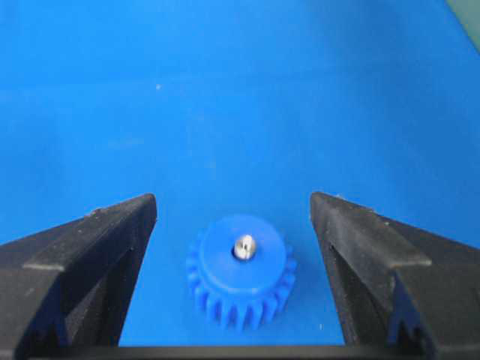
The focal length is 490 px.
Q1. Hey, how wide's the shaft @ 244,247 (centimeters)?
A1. 1.2 centimetres.

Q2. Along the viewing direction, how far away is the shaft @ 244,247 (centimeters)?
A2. 26.9 centimetres.

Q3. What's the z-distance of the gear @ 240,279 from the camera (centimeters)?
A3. 26.2 centimetres.

